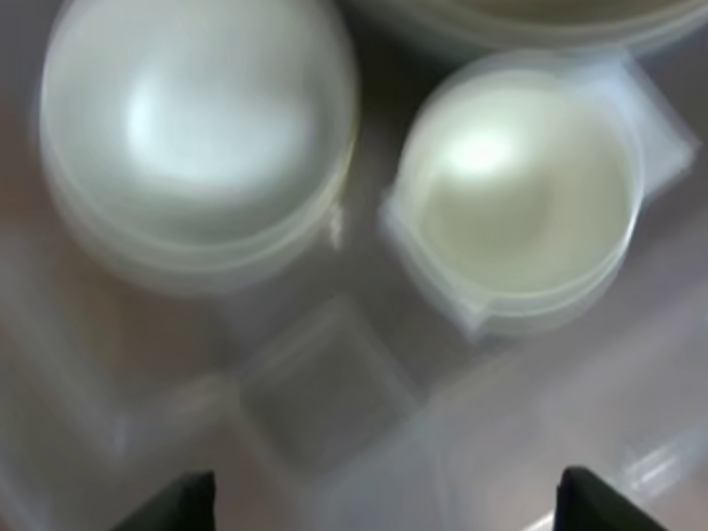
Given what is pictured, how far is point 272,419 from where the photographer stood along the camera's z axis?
0.315 m

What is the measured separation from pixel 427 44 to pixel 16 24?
20.7cm

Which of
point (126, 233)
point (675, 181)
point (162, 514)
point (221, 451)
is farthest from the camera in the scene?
point (221, 451)

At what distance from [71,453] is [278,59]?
227mm

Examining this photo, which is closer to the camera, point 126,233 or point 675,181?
point 126,233

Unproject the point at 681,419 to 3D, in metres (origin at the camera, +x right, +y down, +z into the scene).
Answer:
(0.149, 0.070, 0.284)

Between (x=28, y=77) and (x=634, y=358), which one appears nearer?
(x=634, y=358)

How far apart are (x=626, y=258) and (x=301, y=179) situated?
0.148 meters

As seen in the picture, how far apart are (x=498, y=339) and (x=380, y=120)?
0.376 feet

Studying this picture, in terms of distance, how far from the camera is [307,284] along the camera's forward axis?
30.7 centimetres

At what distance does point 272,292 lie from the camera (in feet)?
1.018

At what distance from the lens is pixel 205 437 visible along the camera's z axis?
32.1 cm

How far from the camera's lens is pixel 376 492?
30.9 centimetres

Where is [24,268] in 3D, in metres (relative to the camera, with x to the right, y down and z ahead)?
(-0.170, 0.002, 0.332)

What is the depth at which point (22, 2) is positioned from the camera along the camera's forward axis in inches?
12.73

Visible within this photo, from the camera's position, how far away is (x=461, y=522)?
30.3 cm

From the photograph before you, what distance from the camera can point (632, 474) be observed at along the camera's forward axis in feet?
0.946

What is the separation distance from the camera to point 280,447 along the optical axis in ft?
1.033

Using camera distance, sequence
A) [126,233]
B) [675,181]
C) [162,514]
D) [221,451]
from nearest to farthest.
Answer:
[162,514] → [126,233] → [675,181] → [221,451]

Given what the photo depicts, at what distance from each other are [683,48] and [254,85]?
187 mm

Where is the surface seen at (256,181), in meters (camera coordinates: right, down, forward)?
(-0.042, -0.037, 0.283)

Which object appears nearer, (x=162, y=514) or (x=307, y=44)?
(x=162, y=514)
